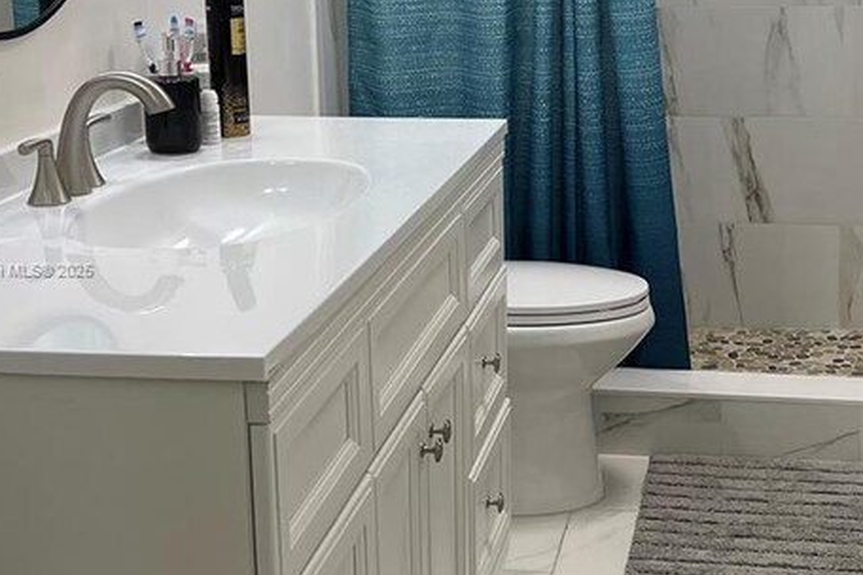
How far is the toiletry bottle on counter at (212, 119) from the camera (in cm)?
248.2
